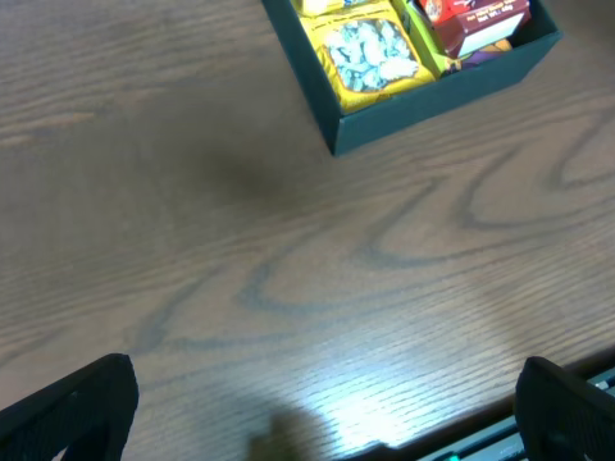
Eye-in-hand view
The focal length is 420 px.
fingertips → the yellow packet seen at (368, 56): 34 centimetres
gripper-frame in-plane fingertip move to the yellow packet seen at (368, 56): right by 4 centimetres; up by 5 centimetres
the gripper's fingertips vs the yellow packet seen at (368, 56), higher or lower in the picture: lower
